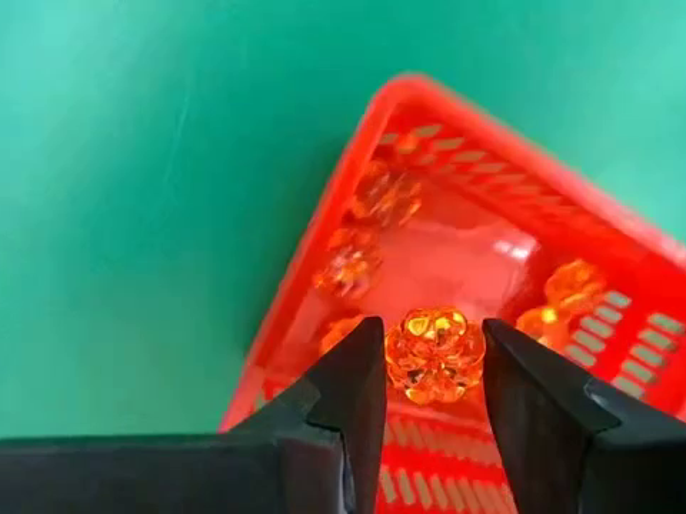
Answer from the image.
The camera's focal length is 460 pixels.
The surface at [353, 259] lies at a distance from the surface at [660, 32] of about 15.3cm.
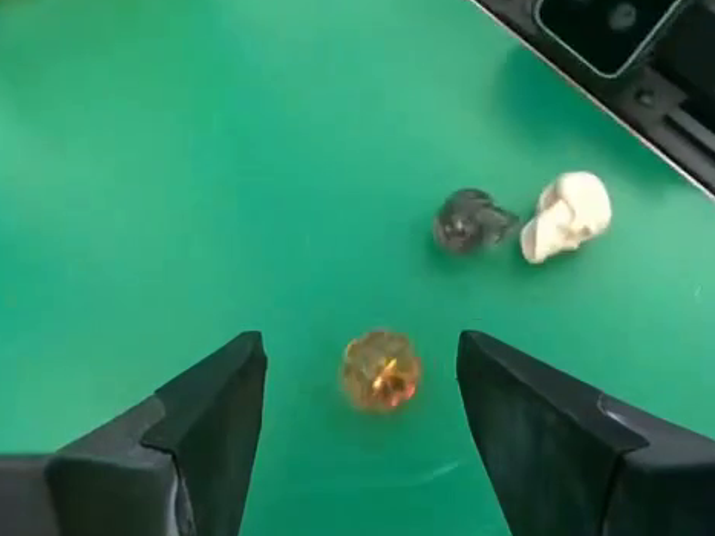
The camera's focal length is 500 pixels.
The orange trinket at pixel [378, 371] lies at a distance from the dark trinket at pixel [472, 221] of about 5.9cm.
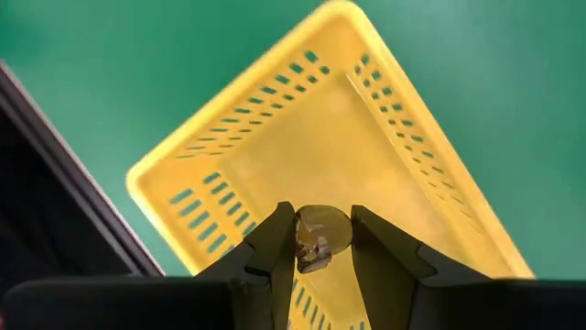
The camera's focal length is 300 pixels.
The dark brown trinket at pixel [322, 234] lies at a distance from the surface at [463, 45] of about 11.0cm.
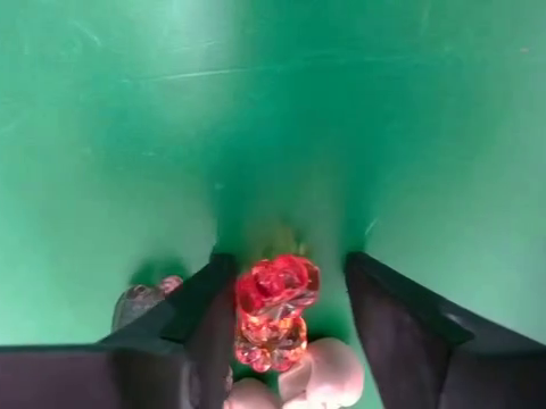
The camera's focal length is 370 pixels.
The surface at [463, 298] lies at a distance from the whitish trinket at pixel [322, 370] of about 5.3cm.
